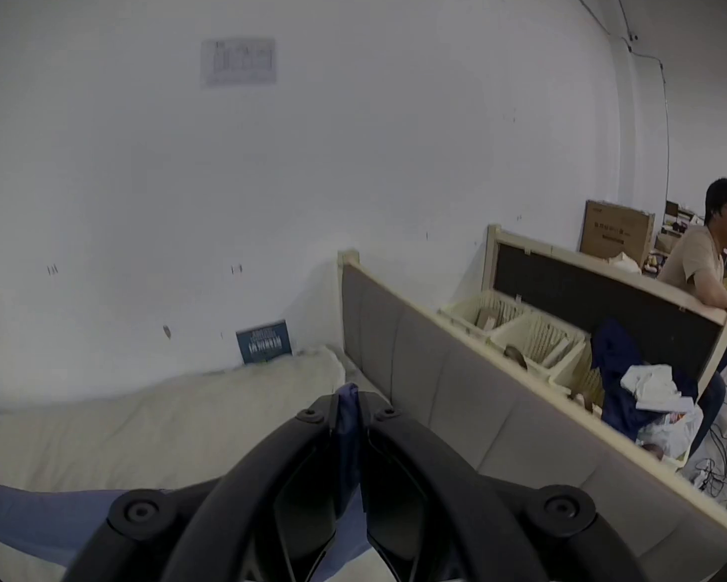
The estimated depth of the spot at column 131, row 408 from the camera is 26 inches.
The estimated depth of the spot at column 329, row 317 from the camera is 41 inches.
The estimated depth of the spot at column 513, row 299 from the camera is 52 inches.
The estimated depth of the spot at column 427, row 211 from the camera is 43 inches.
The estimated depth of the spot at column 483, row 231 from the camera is 51 inches.
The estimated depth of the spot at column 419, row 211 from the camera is 42 inches.
